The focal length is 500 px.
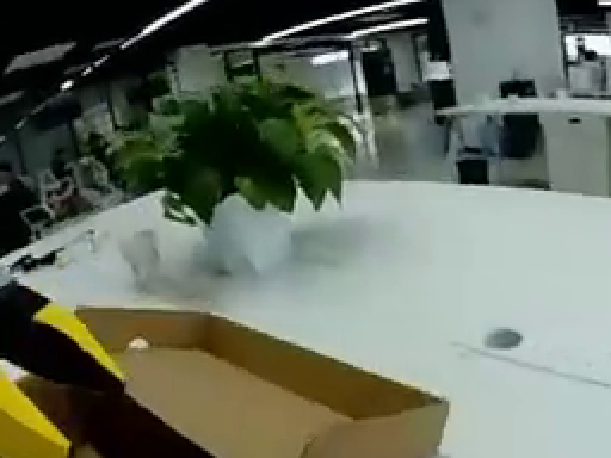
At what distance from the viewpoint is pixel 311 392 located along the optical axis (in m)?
0.405

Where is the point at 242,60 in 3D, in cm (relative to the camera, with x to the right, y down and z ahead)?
(-83.7, -224.0, 638.3)

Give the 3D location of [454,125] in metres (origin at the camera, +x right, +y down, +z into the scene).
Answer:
(1.433, -1.057, 4.756)

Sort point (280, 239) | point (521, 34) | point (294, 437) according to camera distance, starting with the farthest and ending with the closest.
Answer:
point (521, 34), point (280, 239), point (294, 437)

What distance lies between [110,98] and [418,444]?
22.331ft

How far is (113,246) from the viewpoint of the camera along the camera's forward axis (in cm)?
120.2

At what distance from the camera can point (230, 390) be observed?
39.1 centimetres

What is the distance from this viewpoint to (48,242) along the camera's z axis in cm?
154.1

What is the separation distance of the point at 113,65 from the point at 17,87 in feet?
4.310

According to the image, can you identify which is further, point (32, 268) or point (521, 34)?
point (521, 34)

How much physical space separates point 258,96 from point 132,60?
6365 millimetres

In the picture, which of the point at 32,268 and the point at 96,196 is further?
the point at 96,196

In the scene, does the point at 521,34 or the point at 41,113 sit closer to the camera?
the point at 521,34

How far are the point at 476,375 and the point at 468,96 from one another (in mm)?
5489

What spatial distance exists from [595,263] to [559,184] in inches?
103.90

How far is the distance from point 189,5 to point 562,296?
19.996 ft

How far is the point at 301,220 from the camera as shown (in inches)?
41.21

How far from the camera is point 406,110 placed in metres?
5.722

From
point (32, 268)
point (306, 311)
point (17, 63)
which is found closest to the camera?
point (306, 311)

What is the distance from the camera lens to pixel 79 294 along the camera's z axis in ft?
2.894

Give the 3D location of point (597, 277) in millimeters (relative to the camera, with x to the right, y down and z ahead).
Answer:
(361, 48, 551)

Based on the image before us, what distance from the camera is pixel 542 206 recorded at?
34.02 inches

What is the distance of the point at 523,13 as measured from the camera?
4.899m
